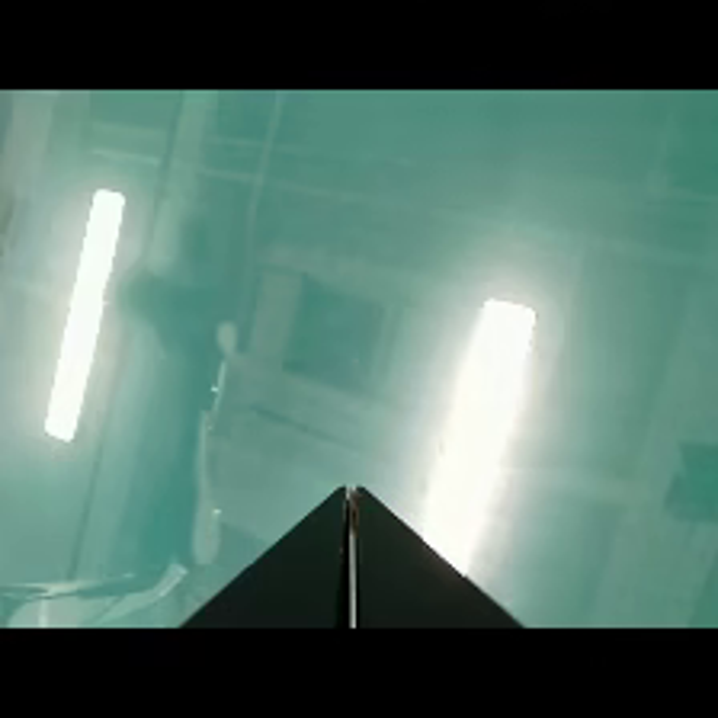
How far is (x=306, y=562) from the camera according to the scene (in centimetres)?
12.6

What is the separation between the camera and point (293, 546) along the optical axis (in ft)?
0.433

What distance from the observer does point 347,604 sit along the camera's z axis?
0.131m

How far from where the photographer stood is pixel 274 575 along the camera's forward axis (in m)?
0.120

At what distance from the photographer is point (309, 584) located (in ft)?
0.384

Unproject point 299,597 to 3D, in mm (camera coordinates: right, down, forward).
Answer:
(-2, 30, 112)

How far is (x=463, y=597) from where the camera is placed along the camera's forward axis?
0.114m

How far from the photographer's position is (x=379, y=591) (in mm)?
131

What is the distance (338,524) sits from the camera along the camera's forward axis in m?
0.144

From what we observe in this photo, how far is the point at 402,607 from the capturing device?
0.114 m
